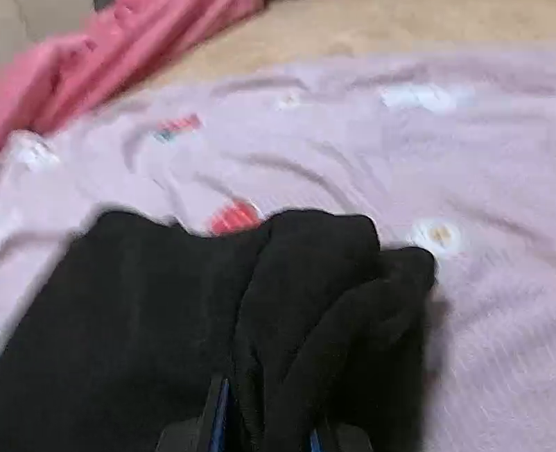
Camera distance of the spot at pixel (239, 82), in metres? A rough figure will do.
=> ~0.55 m
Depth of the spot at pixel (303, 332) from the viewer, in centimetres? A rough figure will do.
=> ~12 cm
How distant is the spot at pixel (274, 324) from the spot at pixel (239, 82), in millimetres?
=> ~478 mm
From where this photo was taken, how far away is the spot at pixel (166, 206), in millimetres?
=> ~346 mm
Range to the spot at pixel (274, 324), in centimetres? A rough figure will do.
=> ~12 cm
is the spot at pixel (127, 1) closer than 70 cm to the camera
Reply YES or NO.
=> NO
